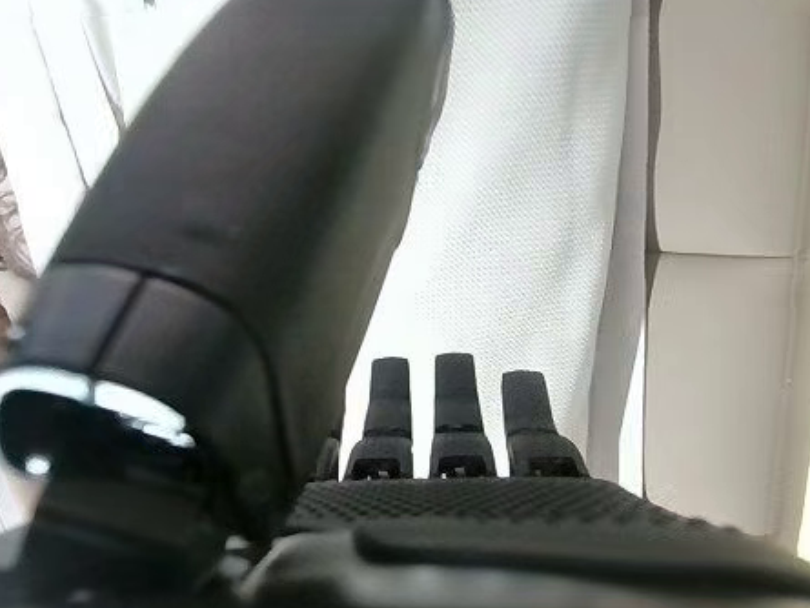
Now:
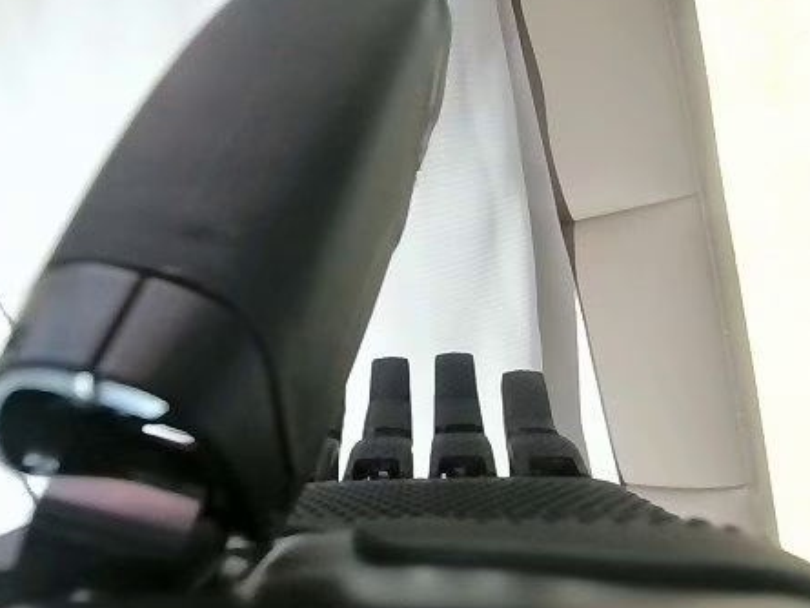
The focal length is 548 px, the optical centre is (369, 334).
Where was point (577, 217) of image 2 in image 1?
[665, 248]
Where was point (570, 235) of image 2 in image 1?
[653, 265]
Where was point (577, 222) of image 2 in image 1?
[664, 253]
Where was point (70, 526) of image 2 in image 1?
on the gripper
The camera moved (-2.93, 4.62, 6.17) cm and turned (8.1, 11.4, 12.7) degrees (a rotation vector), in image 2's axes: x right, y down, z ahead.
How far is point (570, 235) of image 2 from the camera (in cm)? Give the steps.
Match in image 1: (653, 265)
Lens distortion: small
Corrected for the turn = (653, 265) rotated by (-8.1, -11.4, -12.7) degrees = (512, 301)
Shift in y = 301 - 235 = 66 px
Pixels from centre = 301 - 334 = -33 px
Depth = (focal length · move down - pixels from centre · move ahead) / shift = (548 · 4.62 - (-33) · 6.17) / 66 = (2531.76 - (-203.61)) / 66 = 2735.37 / 66 = 41.4 cm
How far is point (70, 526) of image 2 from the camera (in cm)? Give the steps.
Match in image 1: it moves with the camera, so can't triangulate
Depth by eye ≈ 5.0 cm
